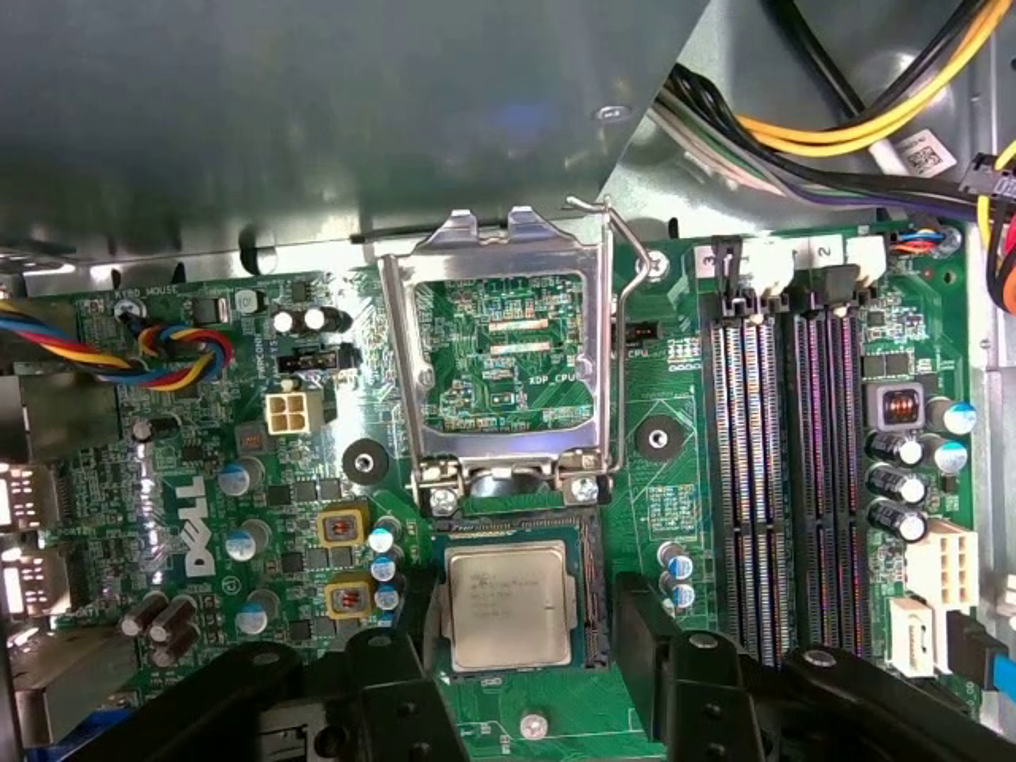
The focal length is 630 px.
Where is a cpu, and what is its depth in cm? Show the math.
Location: (508, 602)
Endpoints: (504, 542), (513, 669)
Span in pixels = √((513 - 504)² + (669 - 542)²) = 127 px
True span ≈ 3.3 cm
Depth = focal length · true span / span in pixels = 630 · 3.3 / 127 = 16.4 cm
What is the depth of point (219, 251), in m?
0.16
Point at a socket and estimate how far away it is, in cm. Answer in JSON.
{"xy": [591, 578], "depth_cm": 16.0}
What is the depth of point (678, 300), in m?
0.16
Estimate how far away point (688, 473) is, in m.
0.16
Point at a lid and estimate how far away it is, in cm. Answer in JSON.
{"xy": [500, 357], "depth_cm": 15.9}
